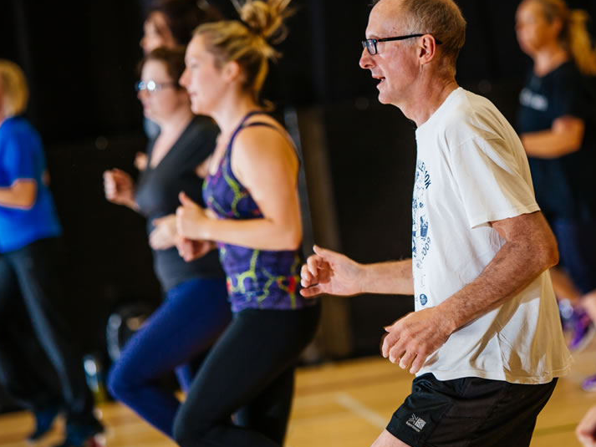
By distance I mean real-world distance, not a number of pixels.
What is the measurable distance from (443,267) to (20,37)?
718 centimetres

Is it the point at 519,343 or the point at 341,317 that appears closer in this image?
the point at 519,343

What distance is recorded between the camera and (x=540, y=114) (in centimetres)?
850

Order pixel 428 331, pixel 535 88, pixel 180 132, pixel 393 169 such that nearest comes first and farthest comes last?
1. pixel 428 331
2. pixel 393 169
3. pixel 180 132
4. pixel 535 88

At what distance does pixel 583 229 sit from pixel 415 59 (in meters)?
5.43

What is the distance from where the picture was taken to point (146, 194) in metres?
5.81

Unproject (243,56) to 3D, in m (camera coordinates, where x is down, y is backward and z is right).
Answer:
(-0.47, -4.96, -0.15)

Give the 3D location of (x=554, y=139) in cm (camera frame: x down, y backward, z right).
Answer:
(-39, -815, 120)

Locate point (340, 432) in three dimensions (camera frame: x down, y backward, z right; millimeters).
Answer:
(878, -7345, 179)

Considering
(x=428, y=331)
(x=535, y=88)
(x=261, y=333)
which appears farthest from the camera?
(x=535, y=88)

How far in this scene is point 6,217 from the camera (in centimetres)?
790

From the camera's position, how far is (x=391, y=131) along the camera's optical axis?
3916 mm

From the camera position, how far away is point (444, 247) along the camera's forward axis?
306 cm

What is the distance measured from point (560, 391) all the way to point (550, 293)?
189 inches

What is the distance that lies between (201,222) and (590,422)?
1.72 meters

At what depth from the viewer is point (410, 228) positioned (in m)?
3.40

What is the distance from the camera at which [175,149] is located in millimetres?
5793

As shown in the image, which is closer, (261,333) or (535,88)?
(261,333)

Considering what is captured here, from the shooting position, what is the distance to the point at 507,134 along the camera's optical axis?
3025 millimetres

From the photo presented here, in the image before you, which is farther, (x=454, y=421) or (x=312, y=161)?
(x=312, y=161)

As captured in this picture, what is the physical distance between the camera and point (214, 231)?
4.64 meters

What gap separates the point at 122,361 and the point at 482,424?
2.20 metres

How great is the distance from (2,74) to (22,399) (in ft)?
4.99
